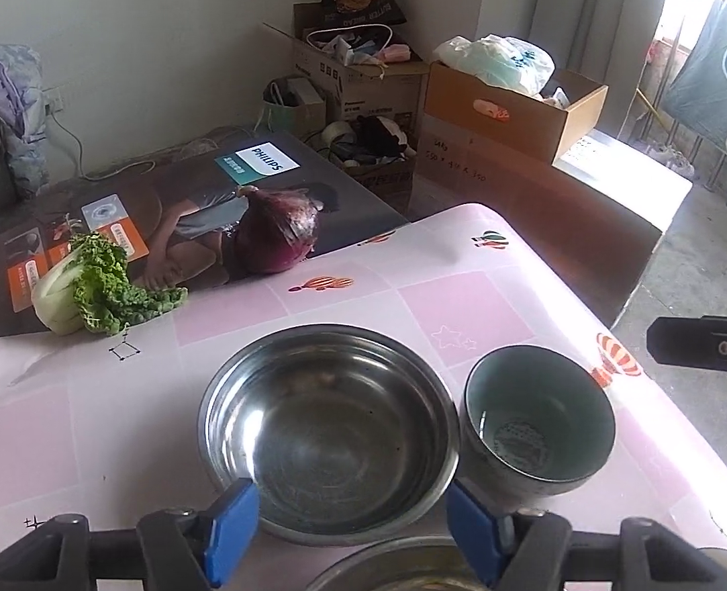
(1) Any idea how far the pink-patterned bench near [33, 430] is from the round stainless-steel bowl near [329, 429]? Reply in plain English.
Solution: roughly 0.244 meters
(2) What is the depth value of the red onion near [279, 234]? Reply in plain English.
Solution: It's roughly 0.509 meters from the lens.
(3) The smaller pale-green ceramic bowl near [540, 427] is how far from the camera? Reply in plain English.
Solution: It's about 0.358 meters away.
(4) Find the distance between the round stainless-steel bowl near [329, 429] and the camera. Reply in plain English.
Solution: Looks like 0.351 meters.
